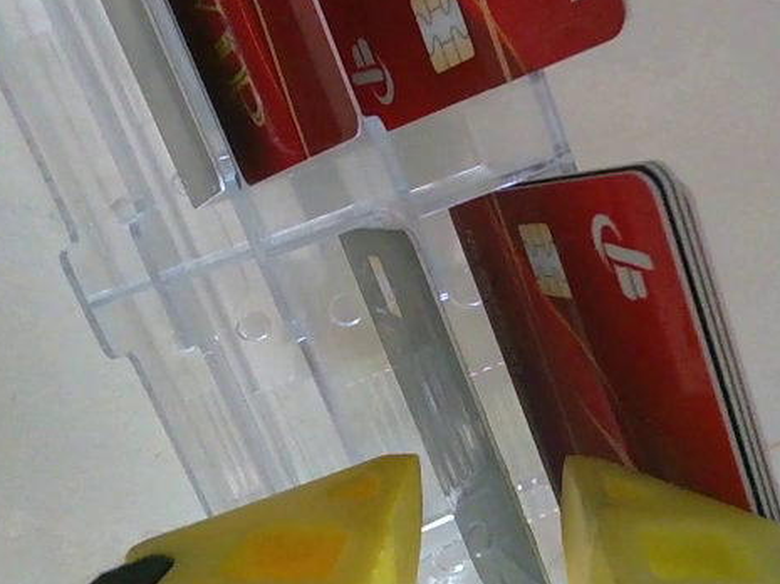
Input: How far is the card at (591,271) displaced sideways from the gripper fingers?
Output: 1.2cm right
